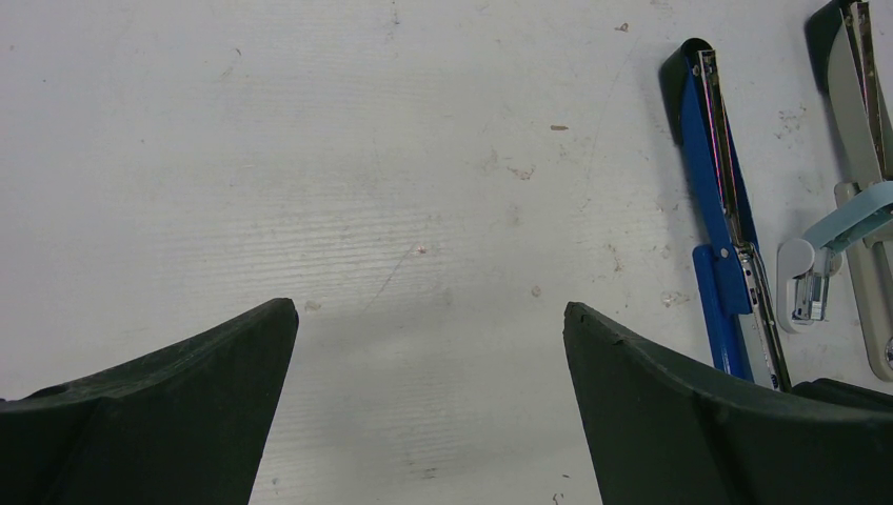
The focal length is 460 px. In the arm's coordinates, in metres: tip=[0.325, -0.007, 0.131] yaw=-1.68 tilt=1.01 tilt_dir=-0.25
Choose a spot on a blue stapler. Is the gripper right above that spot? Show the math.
Blue stapler: pixel (733, 286)
Where the gripper would land: (390, 308)
Gap right in the image ≈ 0.221 m
Gap up in the image ≈ 0.016 m
Image right, in the arm's axes = (cos(yaw), sin(yaw)) = (cos(-1.68), sin(-1.68)) = (-0.109, -0.994)
Image up, in the arm's axes = (-sin(yaw), cos(yaw)) = (0.994, -0.109)
Move = gap right * image right + gap up * image up = 0.221 * (-0.109, -0.994) + 0.016 * (0.994, -0.109) = (-0.008, -0.221) m
Goal = tip + move = (0.325, -0.007) + (-0.008, -0.221) = (0.317, -0.228) m
Distance to move = sqrt((-0.008)^2 + (-0.221)^2) = 0.221 m
Lined up (within 0.02 m)? 0.221 >= 0.02, so no
